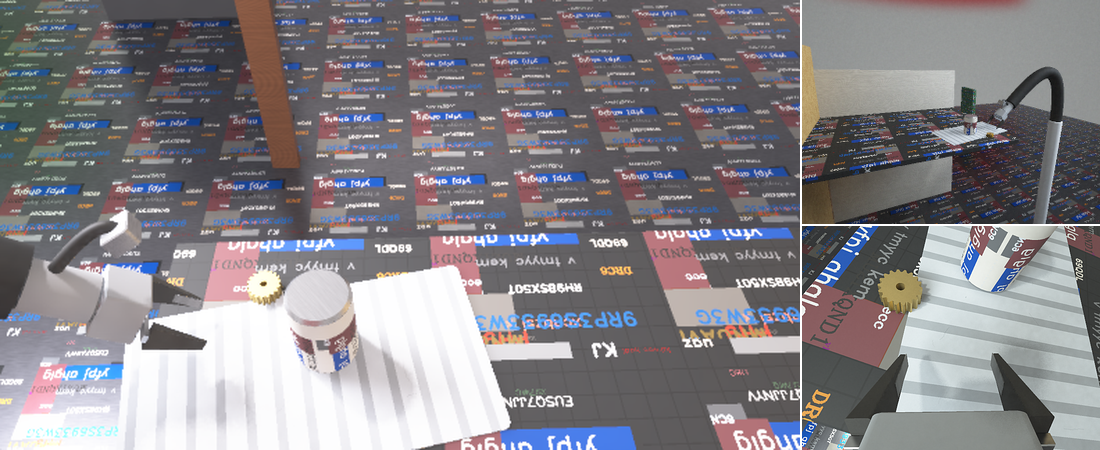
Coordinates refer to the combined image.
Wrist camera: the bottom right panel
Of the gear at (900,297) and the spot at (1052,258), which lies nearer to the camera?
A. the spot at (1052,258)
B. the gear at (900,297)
B
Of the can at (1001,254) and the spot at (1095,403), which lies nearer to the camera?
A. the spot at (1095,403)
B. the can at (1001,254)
B
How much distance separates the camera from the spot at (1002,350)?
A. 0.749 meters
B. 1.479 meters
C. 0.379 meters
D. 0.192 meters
D
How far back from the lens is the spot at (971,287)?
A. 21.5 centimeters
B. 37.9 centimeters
A
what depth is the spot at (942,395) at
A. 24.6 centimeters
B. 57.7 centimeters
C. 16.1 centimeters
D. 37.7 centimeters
C
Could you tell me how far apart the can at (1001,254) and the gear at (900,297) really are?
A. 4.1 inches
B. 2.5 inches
A
